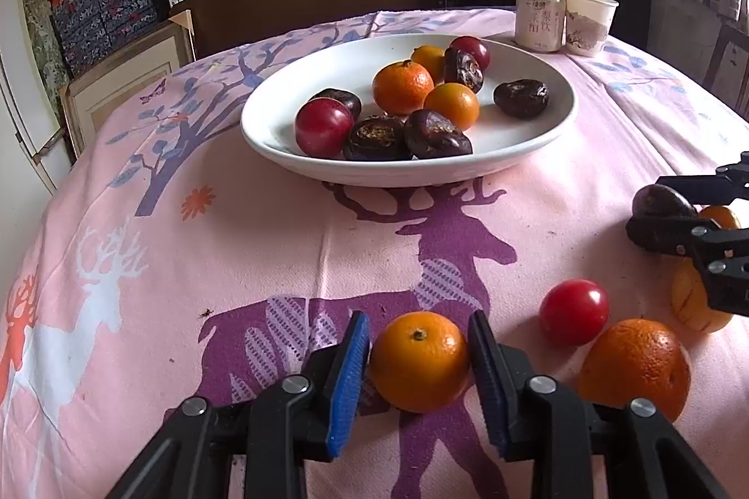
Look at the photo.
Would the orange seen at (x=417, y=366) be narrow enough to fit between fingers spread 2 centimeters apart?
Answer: no
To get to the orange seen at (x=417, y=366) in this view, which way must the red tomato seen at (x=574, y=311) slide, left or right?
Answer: left
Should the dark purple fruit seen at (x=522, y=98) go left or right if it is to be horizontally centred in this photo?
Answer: left
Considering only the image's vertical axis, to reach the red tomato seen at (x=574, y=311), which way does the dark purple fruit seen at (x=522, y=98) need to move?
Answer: down
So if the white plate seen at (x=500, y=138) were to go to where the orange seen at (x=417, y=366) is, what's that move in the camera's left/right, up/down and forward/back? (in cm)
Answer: left: 5.7 centimeters, down: 10.7 centimeters, back: 12.3 centimeters
